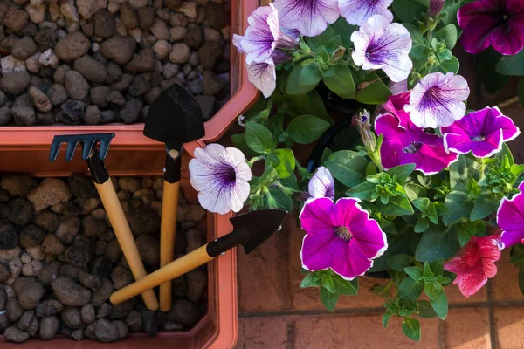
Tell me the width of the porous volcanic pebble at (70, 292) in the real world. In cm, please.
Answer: 2.3cm
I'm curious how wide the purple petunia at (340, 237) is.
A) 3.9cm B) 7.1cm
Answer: B
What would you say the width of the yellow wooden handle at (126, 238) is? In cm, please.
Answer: 1.2cm
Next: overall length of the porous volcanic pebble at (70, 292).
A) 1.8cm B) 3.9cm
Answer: B
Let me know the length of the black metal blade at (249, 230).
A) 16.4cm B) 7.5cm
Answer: B
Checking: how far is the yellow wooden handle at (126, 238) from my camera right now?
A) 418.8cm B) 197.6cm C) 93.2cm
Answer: C
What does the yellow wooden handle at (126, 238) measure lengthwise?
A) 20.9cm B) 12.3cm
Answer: B
